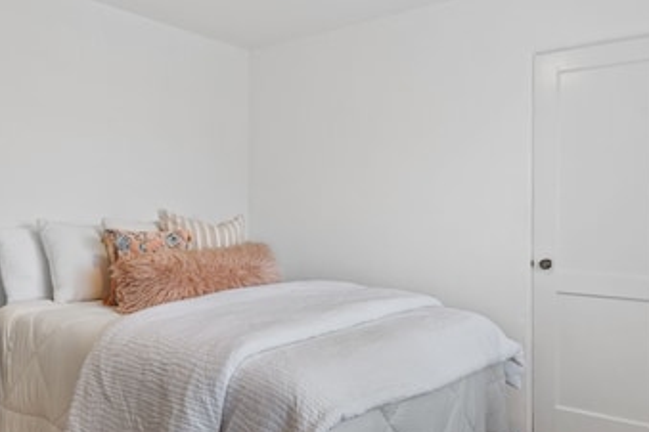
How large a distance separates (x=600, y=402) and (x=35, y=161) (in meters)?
3.07

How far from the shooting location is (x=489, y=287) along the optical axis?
11.5 feet

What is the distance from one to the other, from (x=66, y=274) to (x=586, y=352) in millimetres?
2593

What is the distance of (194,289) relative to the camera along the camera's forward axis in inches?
105

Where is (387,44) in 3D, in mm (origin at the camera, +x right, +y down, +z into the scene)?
(358, -1036, 3823)

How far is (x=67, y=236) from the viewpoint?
9.31 ft

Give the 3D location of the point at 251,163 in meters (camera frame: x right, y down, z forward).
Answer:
(-0.55, -0.39, 4.45)

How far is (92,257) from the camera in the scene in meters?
2.85

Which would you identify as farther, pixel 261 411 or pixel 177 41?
pixel 177 41

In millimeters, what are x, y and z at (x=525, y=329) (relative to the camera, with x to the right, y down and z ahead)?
(1018, 597, 3405)

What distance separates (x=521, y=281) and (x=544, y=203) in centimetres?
42

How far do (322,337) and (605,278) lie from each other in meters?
1.74

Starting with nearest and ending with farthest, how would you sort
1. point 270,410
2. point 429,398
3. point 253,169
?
point 270,410
point 429,398
point 253,169

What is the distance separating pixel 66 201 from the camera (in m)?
3.11

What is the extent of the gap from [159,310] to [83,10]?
1.93m

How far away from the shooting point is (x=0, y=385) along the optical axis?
2.48 metres

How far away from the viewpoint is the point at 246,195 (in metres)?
4.45

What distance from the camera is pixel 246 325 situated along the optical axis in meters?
2.07

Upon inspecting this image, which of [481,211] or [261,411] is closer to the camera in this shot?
[261,411]

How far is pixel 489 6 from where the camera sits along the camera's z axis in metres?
3.51

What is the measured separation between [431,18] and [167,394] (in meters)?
2.73

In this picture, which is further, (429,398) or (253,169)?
(253,169)

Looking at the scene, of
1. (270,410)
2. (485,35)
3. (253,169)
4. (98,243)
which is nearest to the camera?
(270,410)
